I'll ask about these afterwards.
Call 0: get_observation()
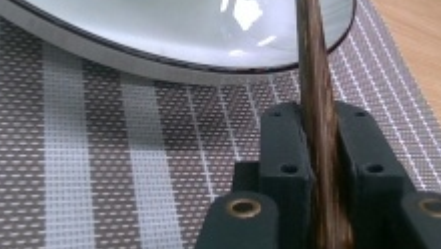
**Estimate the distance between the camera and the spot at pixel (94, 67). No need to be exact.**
The camera is 143 mm from the spot at pixel (94, 67).

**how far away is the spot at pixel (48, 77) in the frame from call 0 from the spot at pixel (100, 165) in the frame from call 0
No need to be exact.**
approx 32 mm

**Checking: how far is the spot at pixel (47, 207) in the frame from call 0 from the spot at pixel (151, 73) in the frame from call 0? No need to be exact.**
Estimated: 43 mm.

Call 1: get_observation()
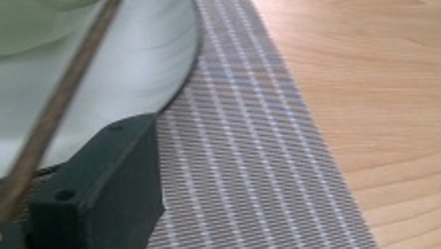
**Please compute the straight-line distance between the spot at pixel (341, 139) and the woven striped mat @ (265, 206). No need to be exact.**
Best guess: 66 mm.

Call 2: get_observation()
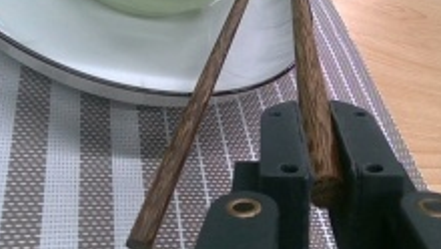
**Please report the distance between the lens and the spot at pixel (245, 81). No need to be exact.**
Depth: 200 mm.

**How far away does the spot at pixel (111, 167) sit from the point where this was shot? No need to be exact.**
About 170 mm.

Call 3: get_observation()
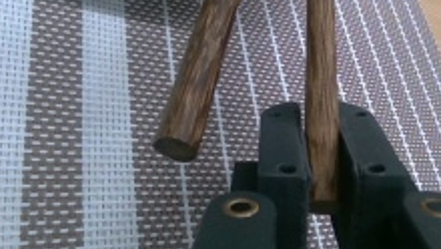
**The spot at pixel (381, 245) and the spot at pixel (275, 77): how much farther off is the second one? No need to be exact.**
The spot at pixel (275, 77) is 66 mm farther back.

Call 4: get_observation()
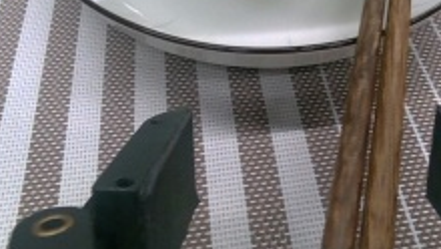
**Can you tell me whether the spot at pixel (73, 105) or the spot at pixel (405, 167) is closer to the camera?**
Closer: the spot at pixel (405, 167)

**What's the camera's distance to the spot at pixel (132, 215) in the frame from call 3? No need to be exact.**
It's about 100 mm away.

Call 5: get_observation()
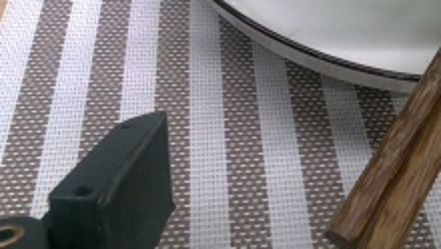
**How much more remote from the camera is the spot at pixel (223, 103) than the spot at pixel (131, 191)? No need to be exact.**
Close to 71 mm.

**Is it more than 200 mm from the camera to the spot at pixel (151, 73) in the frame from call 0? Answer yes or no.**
no

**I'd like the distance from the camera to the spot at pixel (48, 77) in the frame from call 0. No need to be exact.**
It's roughly 134 mm from the lens.

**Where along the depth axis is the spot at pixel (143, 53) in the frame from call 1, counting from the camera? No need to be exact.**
That's 206 mm.

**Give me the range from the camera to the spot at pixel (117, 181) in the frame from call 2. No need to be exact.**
About 167 mm.

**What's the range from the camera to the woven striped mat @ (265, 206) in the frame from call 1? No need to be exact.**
It's about 187 mm away.

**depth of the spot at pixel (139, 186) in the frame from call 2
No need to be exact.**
It's 169 mm away.

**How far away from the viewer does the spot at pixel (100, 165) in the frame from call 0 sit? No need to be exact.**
I'd estimate 125 mm.

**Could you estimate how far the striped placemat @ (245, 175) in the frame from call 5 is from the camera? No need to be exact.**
It's roughly 131 mm from the lens.

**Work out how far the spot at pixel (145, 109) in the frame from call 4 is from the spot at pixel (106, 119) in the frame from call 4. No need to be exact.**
Estimated: 13 mm.

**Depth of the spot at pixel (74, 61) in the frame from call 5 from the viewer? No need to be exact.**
Estimated at 158 mm.

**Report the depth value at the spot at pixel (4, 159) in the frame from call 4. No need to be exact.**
Close to 148 mm.

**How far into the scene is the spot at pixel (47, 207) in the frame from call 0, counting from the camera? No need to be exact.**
It's 113 mm away.

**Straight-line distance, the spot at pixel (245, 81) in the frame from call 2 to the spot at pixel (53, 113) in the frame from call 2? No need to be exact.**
My estimate is 81 mm.

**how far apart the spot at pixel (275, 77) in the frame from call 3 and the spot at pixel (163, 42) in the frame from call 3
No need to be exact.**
Approximately 38 mm.

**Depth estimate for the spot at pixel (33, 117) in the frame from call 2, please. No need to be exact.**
Somewhere near 172 mm.

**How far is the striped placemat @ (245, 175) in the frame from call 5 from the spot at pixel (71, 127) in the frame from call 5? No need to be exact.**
Just about 58 mm.

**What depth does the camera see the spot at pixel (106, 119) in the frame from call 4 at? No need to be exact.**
I'd estimate 154 mm.

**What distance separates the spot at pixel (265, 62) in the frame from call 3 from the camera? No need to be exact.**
141 mm.

